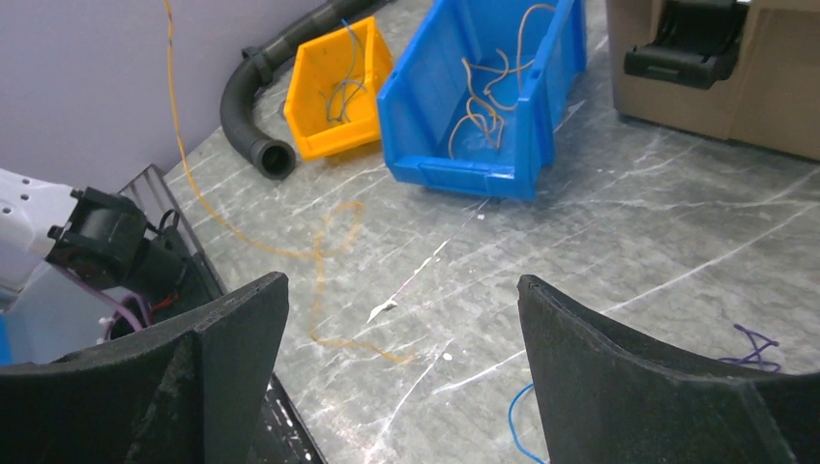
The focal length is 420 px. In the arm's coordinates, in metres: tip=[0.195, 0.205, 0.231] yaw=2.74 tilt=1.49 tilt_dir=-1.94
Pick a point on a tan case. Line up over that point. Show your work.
Tan case: at (758, 108)
Going straight down, the gripper lands at: (516, 411)
Gap right in the image ≈ 0.222 m
Gap up in the image ≈ 0.189 m
Image right, in the arm's axes = (cos(yaw), sin(yaw)) = (cos(2.74), sin(2.74)) = (-0.920, 0.391)
Image up, in the arm's axes = (-sin(yaw), cos(yaw)) = (-0.391, -0.920)
Move = gap right × image right + gap up × image up = 0.222 × (-0.920, 0.391) + 0.189 × (-0.391, -0.920) = (-0.278, -0.087) m
New position = tip + move = (0.195, 0.205) + (-0.278, -0.087) = (-0.083, 0.118) m
Length of the move = √((-0.278)² + (-0.087)²) = 0.291 m
Lined up already (within 0.02 m)? 0.291 ≥ 0.02, so no
